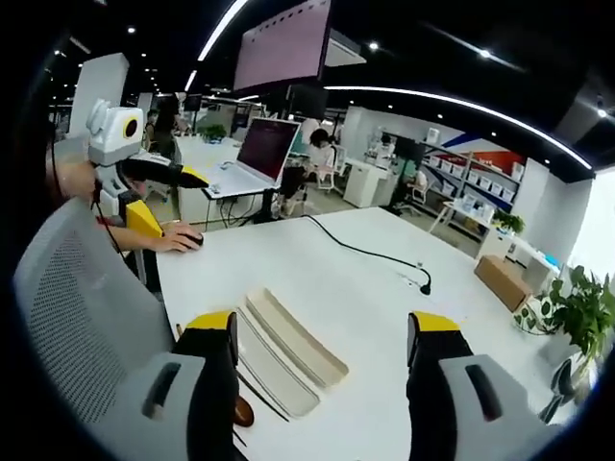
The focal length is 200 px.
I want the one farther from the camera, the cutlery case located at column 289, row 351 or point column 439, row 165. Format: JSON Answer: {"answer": "point column 439, row 165"}
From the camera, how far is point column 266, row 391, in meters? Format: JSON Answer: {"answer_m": 0.22}
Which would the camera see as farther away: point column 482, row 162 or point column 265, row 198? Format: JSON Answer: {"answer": "point column 482, row 162"}
